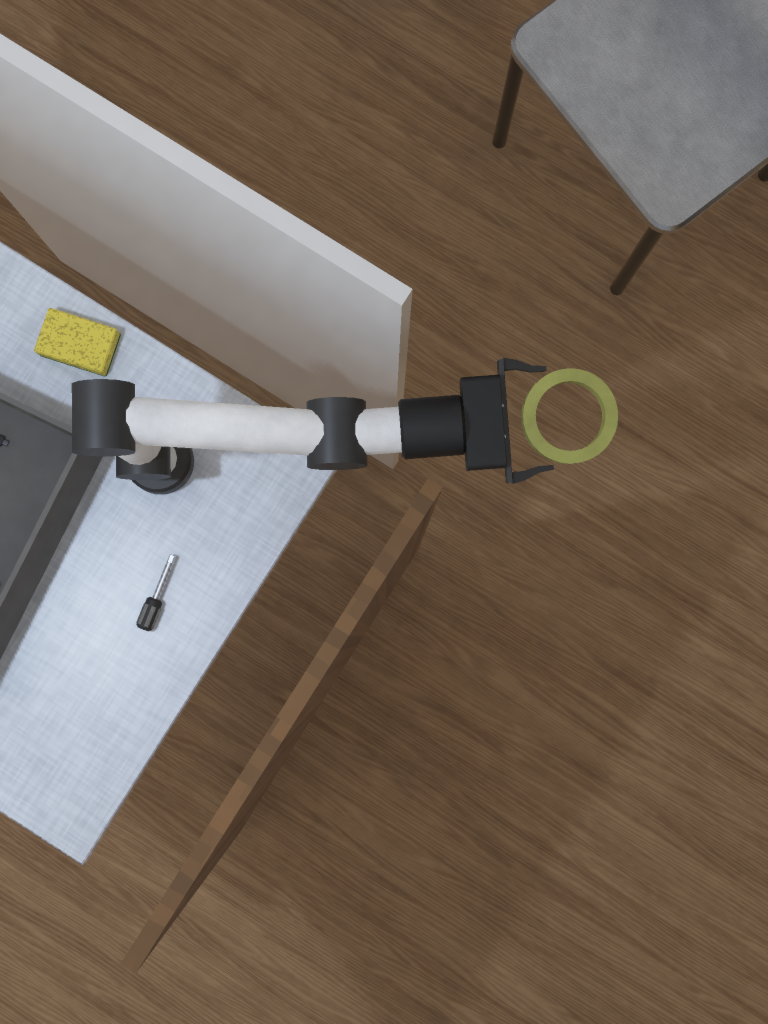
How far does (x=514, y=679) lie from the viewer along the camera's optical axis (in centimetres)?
267.5

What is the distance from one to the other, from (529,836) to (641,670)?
1.267 feet

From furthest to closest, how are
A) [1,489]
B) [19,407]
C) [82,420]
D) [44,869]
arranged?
[44,869]
[1,489]
[19,407]
[82,420]

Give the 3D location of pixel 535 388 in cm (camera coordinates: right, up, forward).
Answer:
(16.5, 13.4, 150.0)

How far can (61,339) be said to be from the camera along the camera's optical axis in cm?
178.7

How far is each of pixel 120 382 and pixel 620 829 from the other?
5.275 ft

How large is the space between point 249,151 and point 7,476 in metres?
1.21

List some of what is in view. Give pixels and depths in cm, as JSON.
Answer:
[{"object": "sponge", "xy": [77, 342], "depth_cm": 178.7}, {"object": "screwdriver", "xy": [154, 602], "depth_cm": 176.6}]

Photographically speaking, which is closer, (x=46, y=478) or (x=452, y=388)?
(x=46, y=478)

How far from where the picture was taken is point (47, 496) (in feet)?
5.90

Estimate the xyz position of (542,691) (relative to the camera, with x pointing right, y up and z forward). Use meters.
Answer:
(0.308, -0.348, 2.673)

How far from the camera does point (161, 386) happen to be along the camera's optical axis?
1.81m

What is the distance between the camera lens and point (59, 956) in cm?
262.8

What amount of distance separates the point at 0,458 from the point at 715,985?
1703 mm

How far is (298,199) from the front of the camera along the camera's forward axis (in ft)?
9.06

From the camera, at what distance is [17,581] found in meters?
1.69

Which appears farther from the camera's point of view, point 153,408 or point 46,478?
point 46,478

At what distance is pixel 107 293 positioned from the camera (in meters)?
2.74
